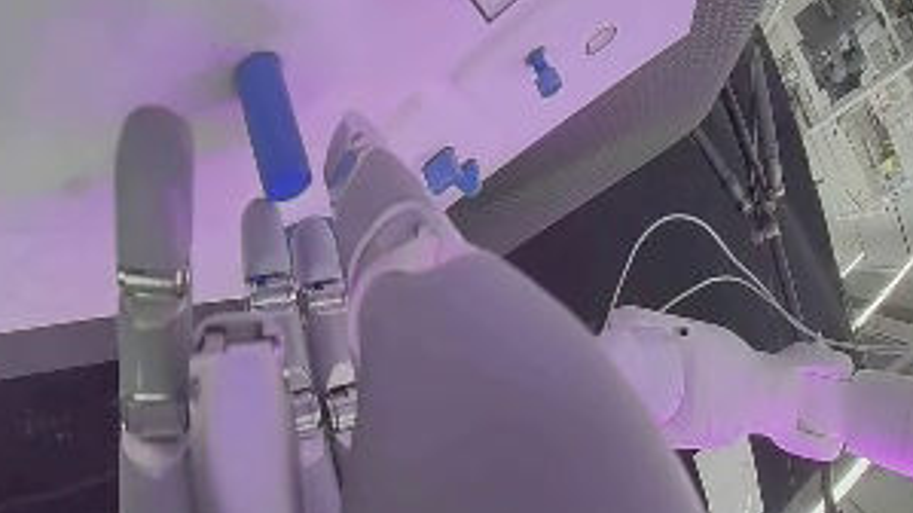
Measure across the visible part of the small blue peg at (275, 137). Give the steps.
Actual size ≈ 4.5 cm
Edges: (253, 52), (292, 200)
Size in pixels = √((292 - 253)² + (200 - 52)²) = 153 px
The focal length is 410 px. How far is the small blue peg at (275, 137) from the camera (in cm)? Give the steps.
Distance = focal length · actual size / size in pixels = 410 · 4.5 / 153 = 12.1 cm
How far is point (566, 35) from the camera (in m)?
0.203
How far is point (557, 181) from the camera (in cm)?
49.9
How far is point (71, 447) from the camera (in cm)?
55.3
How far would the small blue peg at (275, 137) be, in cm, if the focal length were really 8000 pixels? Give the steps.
Distance = focal length · actual size / size in pixels = 8000 · 4.5 / 153 = 235.3 cm
